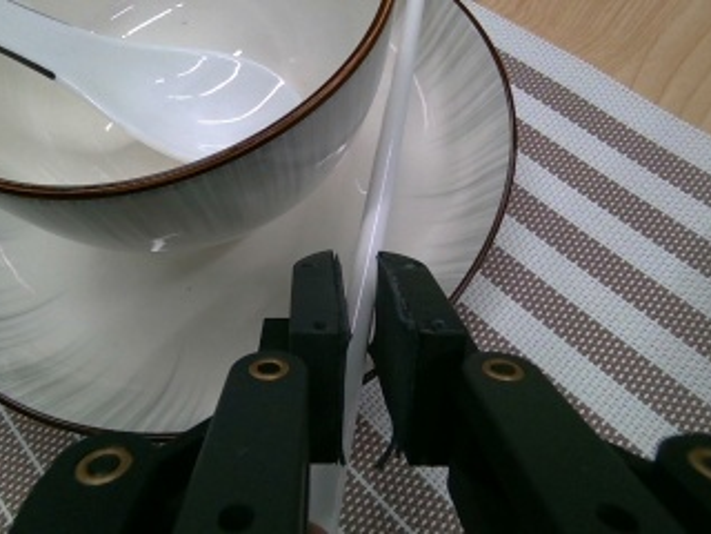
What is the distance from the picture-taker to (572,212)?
162 millimetres

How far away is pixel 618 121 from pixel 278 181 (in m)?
0.14

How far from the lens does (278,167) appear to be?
0.09 meters

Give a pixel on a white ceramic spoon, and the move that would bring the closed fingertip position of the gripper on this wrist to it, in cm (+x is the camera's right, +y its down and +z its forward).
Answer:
(121,78), offset (-5.6, -5.2, -0.2)

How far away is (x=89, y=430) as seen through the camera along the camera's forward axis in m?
0.10

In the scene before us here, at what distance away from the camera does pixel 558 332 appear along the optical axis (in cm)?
14.6

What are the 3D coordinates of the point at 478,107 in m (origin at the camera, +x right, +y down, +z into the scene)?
(0.036, -0.047, 0.146)

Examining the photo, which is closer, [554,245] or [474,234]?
[474,234]

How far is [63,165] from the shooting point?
133 millimetres

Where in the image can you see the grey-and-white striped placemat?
[621,245]

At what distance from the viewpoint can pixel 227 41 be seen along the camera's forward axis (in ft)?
0.51

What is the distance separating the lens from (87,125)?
0.458ft

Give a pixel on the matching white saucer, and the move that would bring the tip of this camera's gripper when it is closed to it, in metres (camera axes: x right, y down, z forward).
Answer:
[63, 334], offset (-0.086, 0.014, 0.020)

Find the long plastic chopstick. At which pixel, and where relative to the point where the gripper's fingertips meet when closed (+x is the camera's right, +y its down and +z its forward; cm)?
[383, 190], offset (0.6, -2.3, -0.8)

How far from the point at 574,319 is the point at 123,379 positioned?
0.431 ft

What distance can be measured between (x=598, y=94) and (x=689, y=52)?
0.04m

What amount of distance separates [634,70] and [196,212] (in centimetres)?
17.5

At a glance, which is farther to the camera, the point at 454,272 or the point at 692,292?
the point at 692,292

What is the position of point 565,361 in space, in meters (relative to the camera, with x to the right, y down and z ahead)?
(0.059, 0.027, 0.142)

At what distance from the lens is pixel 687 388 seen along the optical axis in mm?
140

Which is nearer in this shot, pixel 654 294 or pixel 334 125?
pixel 334 125
